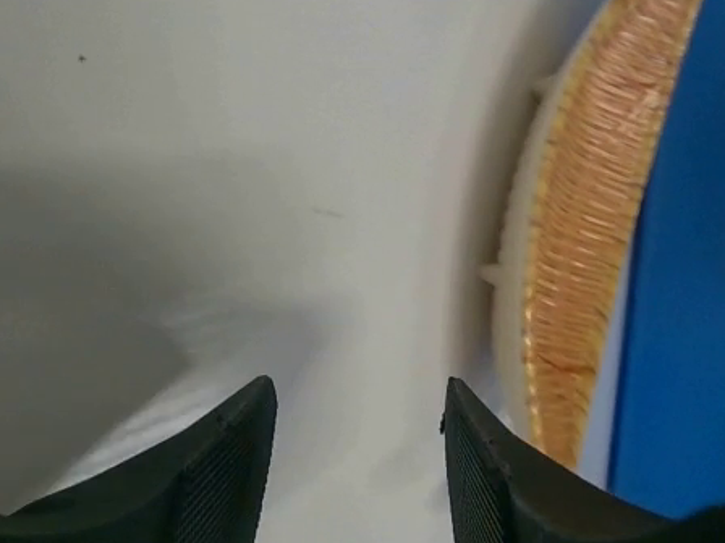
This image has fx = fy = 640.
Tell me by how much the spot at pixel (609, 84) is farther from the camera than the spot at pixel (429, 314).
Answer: About 4.3 centimeters.
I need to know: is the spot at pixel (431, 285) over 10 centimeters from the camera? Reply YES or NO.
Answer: YES.
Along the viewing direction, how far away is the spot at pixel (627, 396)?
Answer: About 42.4 centimeters.
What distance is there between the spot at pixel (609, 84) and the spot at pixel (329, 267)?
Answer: About 16.3 centimeters.
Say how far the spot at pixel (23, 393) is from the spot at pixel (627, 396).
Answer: About 39.6 centimeters.
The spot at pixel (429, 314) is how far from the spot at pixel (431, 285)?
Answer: About 1.1 centimeters.
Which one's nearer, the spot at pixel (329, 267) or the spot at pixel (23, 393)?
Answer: The spot at pixel (23, 393).
